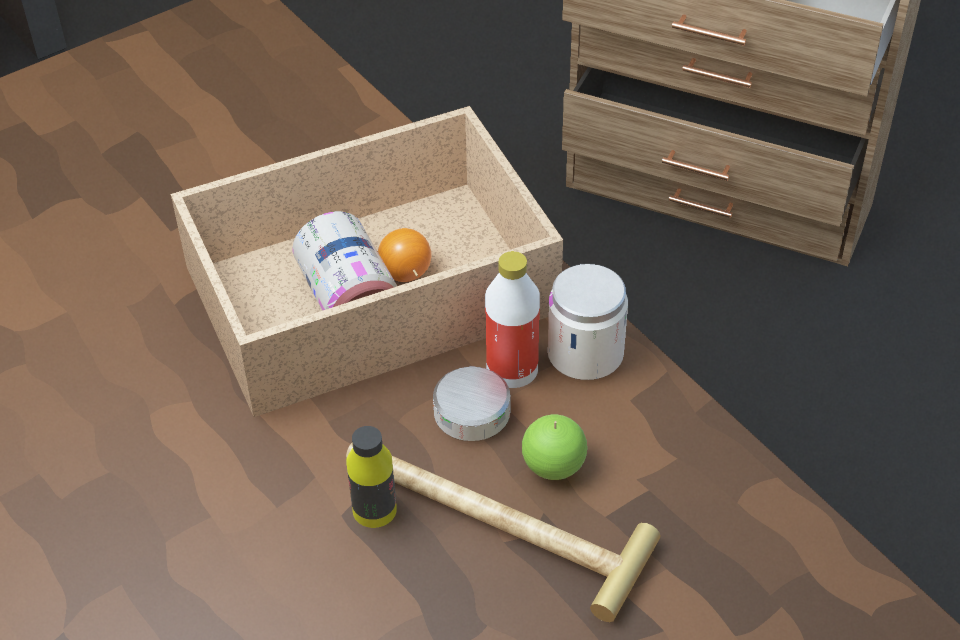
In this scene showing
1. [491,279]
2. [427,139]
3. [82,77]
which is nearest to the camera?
[491,279]

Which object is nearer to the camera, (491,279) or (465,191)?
(491,279)

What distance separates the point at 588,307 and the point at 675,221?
1.443 m

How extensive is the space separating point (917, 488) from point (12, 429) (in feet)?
5.151

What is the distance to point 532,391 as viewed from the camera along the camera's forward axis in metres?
1.716

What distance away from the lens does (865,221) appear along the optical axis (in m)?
3.051

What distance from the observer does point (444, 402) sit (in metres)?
1.661

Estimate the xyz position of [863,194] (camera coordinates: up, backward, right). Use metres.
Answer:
(0.233, -2.828, 0.712)

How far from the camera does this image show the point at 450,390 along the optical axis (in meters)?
1.672

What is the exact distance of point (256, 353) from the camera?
162.7 centimetres

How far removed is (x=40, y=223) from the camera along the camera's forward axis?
1.914 meters

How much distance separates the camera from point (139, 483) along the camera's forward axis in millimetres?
1635

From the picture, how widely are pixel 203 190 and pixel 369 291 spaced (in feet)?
0.789

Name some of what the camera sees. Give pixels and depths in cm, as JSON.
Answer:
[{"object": "bottle", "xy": [513, 322], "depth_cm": 164.0}, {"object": "can", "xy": [471, 403], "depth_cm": 165.9}]

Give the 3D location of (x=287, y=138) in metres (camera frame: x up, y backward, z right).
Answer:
(0.241, -2.020, -0.255)

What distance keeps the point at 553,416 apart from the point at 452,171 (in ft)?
1.435

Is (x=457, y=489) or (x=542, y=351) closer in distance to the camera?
(x=457, y=489)

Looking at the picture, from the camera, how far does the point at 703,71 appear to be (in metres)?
2.730
